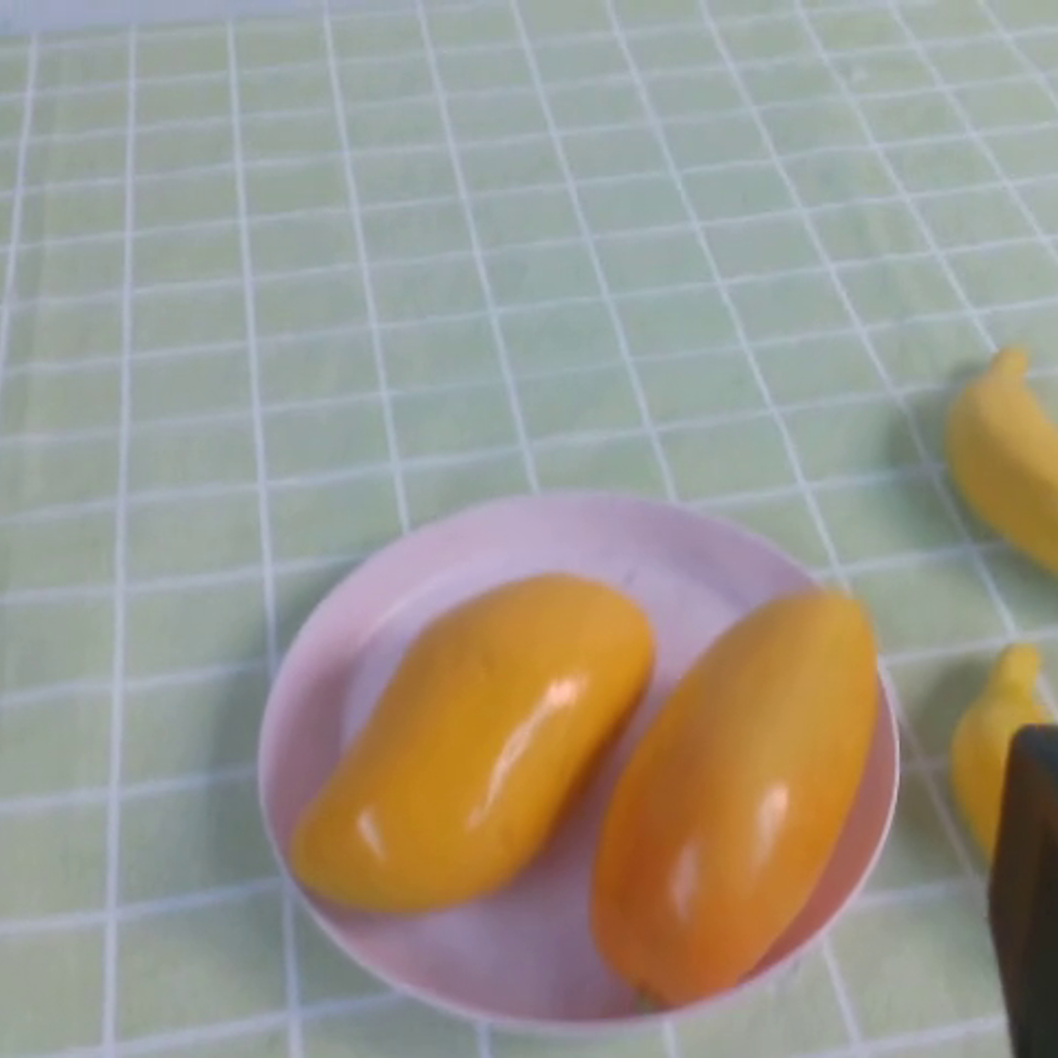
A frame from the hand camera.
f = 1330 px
Question: width of the mango near (x=508, y=695)? (Unit: cm)
Answer: roughly 5.6 centimetres

Question: I want to know how far the mango near (x=508, y=695) is from the camera. (Unit: cm)
Answer: The depth is 34.4 centimetres.

Question: How long would the mango near (x=508, y=695) be if I held it up to a ruler? (Unit: cm)
Answer: That's around 10.5 centimetres.

